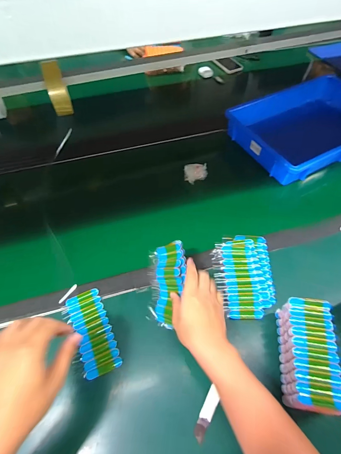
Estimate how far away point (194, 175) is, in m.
0.667
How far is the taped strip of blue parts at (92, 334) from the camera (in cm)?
47.0
